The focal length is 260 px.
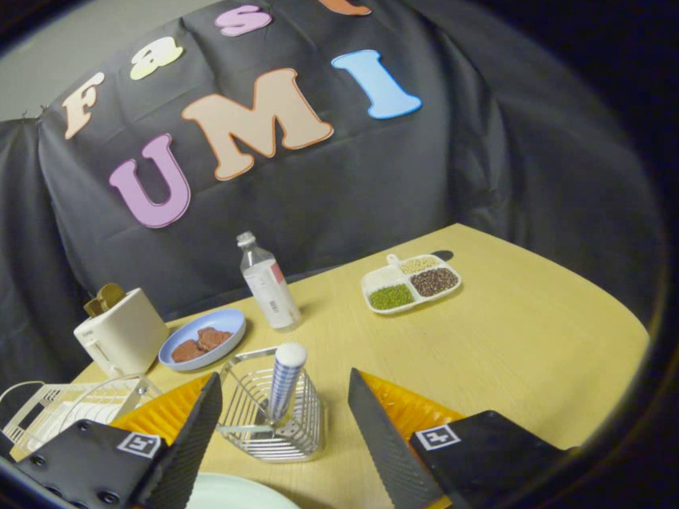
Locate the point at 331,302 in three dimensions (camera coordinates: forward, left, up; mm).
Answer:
(488, 14, -104)

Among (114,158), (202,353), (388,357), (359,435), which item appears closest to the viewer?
(359,435)

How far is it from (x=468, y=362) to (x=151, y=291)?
96.2cm

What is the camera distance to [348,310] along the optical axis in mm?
444

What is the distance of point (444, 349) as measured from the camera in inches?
11.00

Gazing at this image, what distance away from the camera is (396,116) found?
63.0 centimetres

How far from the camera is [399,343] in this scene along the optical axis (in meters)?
0.32

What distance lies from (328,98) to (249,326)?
0.72 metres

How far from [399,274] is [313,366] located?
249mm

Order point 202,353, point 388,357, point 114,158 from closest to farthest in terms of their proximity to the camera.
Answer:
point 388,357 < point 202,353 < point 114,158

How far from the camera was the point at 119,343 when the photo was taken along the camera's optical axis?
1.121ft

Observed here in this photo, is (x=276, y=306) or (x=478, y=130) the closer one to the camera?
(x=276, y=306)

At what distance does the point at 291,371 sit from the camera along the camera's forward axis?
4.00 inches

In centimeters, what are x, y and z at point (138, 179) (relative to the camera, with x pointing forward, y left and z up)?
(64.4, 63.5, 30.7)

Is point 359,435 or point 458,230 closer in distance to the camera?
point 359,435

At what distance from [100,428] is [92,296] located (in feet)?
3.53

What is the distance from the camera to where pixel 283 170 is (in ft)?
2.28

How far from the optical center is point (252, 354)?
0.722 ft

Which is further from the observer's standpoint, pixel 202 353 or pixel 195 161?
pixel 195 161

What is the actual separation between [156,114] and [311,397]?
96.3cm

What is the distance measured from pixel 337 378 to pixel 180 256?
0.71 metres

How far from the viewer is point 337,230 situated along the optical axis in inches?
29.79

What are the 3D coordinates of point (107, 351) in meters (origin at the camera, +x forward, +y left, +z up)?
(0.322, 0.439, -0.212)
